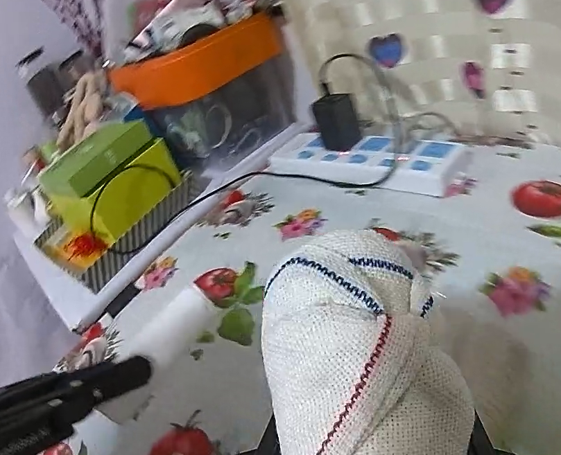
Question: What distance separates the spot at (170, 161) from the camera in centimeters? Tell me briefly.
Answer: Its depth is about 64.1 cm.

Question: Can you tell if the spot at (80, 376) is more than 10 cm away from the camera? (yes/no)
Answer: Yes

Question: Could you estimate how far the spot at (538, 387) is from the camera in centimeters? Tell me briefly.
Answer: The camera is 22.4 cm from the spot at (538, 387).

